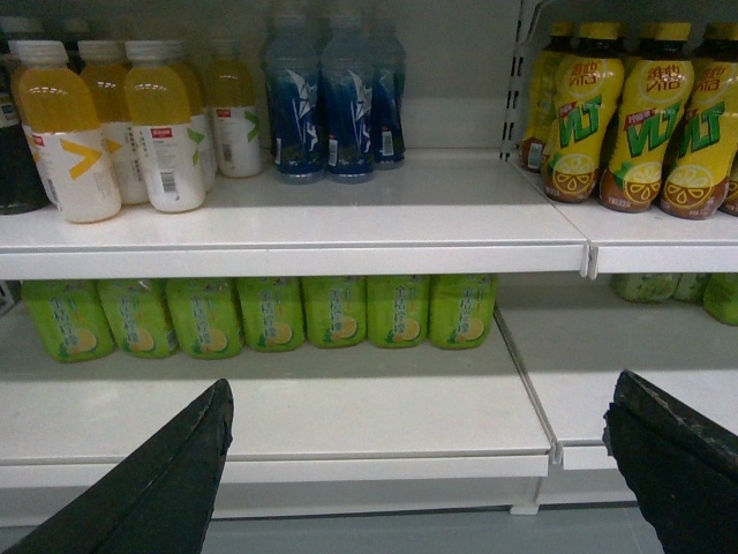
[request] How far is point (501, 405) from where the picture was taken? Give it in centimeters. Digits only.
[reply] 65.4
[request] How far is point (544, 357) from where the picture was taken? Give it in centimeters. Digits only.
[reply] 73.6
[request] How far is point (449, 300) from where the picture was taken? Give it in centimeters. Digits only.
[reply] 70.1
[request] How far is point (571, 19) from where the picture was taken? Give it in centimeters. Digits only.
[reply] 68.5
